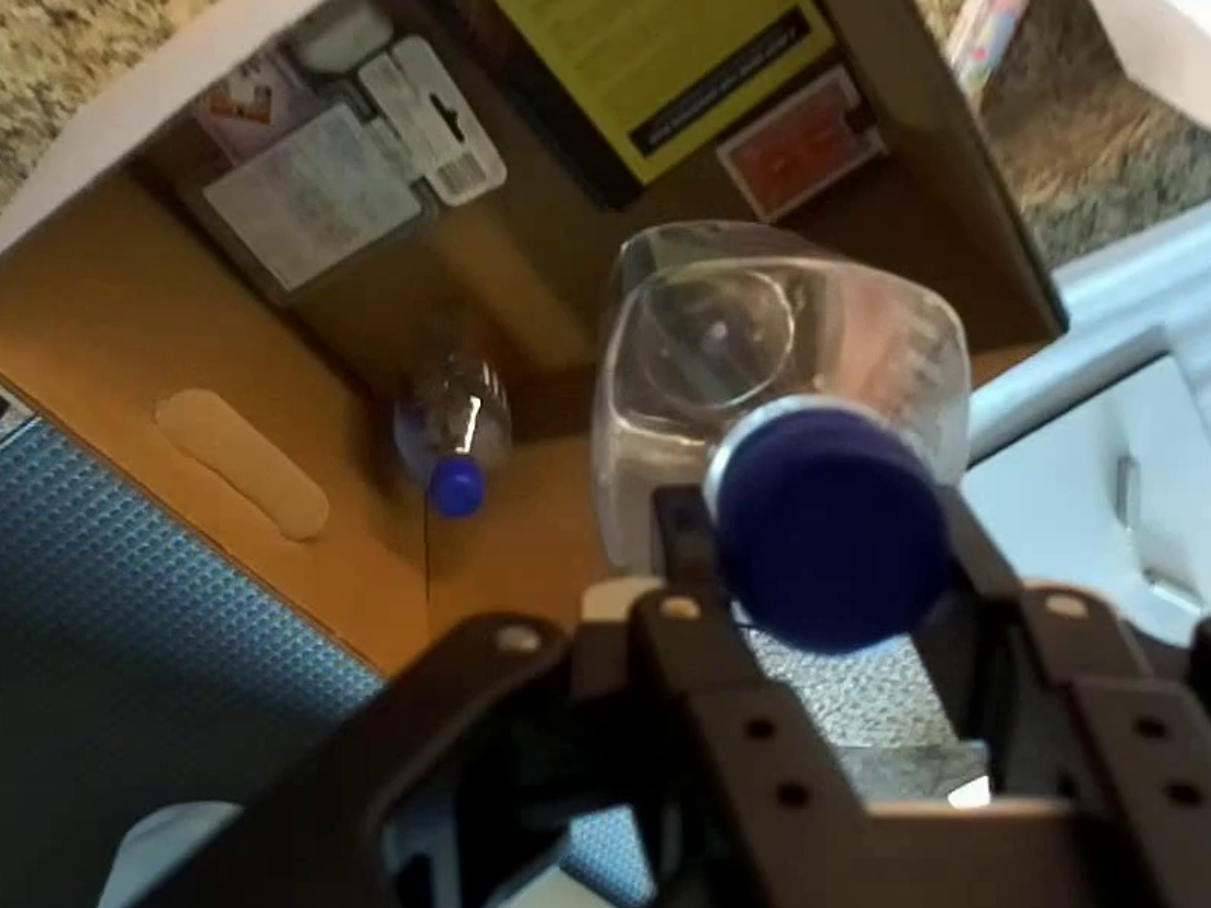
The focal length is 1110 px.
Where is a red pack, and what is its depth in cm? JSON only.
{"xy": [796, 140], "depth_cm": 69.5}
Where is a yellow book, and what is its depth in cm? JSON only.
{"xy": [663, 34], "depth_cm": 62.6}
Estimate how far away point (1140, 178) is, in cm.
64.2
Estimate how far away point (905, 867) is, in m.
0.080
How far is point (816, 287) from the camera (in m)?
0.194
